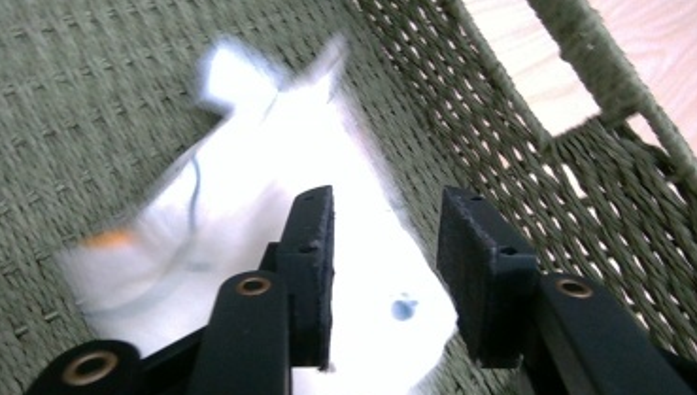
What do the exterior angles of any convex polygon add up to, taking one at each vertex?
They always add up to 360 degrees.

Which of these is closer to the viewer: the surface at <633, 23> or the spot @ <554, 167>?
the spot @ <554, 167>

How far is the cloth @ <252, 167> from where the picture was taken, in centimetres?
about 20.6 centimeters

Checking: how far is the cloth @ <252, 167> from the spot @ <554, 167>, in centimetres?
about 14.7 centimeters

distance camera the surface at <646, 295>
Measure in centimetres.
about 18.5 centimeters

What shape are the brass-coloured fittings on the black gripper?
Round rings

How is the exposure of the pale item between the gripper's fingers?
Overexposed, nearly washed out

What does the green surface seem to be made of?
Woven cord or wicker-like strands

